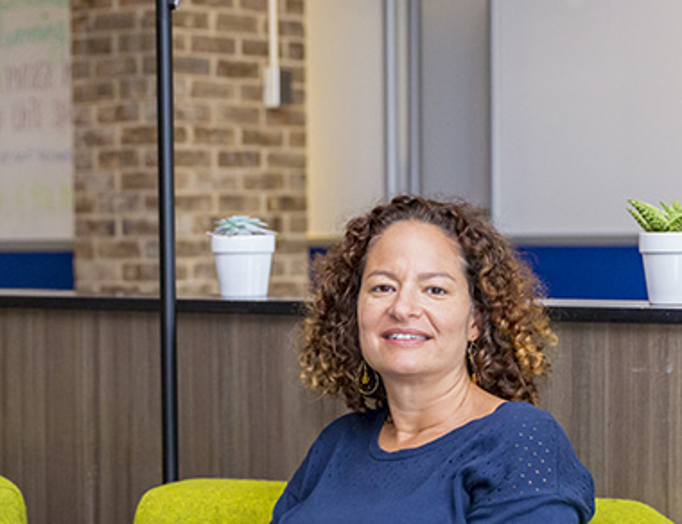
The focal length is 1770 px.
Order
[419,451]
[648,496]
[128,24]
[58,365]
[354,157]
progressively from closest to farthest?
1. [419,451]
2. [648,496]
3. [58,365]
4. [128,24]
5. [354,157]

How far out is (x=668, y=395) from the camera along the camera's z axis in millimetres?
2543

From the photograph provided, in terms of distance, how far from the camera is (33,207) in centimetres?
635

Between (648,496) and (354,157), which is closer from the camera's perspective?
(648,496)

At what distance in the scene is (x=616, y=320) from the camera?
2.61 m

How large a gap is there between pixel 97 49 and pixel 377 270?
344 cm

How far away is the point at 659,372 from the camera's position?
2.56m

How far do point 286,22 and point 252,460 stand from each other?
2.69m

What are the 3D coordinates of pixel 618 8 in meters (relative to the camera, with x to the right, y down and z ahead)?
(0.95, -0.87, 6.16)

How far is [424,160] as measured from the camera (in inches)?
278

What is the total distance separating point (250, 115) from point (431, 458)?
3478 mm

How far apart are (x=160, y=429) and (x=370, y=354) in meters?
1.22

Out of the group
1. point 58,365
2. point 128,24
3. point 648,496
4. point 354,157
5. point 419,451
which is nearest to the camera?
point 419,451

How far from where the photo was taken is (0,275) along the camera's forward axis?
21.2 ft

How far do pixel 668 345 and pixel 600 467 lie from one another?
0.71 ft

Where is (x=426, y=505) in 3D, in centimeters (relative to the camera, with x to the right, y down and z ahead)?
(10, 29, 207)

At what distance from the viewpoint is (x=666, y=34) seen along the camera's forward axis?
604 centimetres

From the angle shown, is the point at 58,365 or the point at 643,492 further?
the point at 58,365

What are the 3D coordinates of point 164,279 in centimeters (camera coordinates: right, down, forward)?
(-30, 3, 302)

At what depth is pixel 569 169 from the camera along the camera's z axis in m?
6.29

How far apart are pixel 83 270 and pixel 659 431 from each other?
332 cm

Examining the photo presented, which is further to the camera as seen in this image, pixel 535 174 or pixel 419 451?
pixel 535 174

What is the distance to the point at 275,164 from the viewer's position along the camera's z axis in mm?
5591
